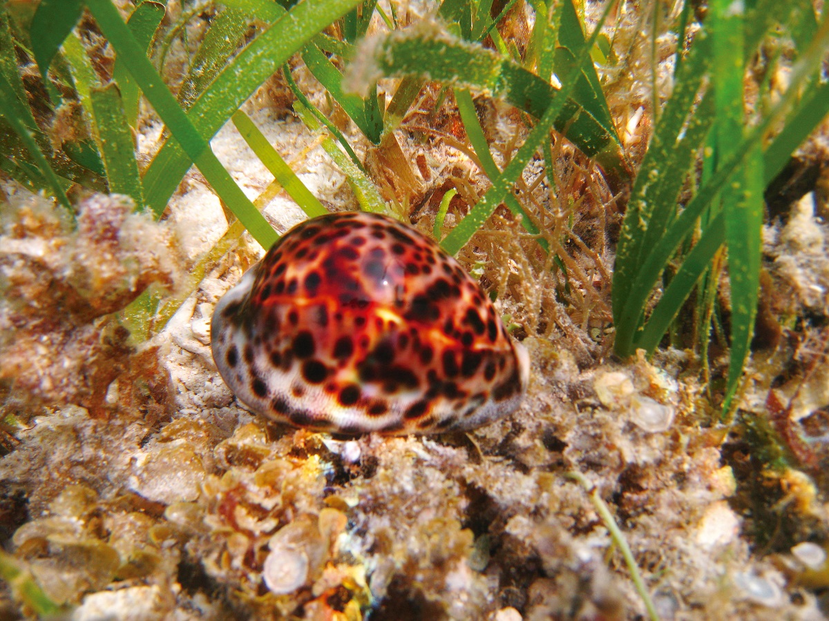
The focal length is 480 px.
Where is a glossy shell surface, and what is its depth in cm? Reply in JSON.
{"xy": [365, 334], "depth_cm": 11.9}
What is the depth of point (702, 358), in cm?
13.8
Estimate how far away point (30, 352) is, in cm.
12.0
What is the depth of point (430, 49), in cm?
12.4
